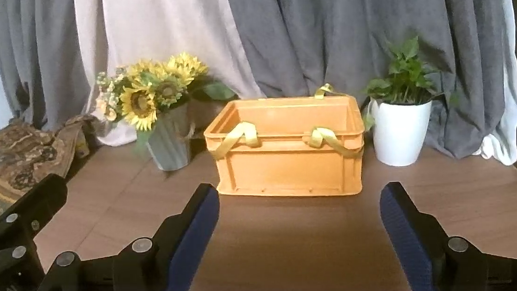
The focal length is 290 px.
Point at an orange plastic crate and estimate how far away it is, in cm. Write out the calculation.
Location: (290, 152)
Endpoints: (206, 147), (364, 144)
Span in the image = √((364 − 206)² + (147 − 144)²) = 158 px
Real span ≈ 28.8 cm
Distance from the camera = focal length × real span ÷ span in the image = 290 × 28.8 ÷ 158 = 52.9 cm
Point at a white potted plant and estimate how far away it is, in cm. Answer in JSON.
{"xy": [402, 124], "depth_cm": 56.9}
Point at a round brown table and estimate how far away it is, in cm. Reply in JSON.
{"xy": [304, 265], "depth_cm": 39.1}
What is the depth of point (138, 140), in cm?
54.7
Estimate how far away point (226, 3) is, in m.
0.723
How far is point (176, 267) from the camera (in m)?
0.067
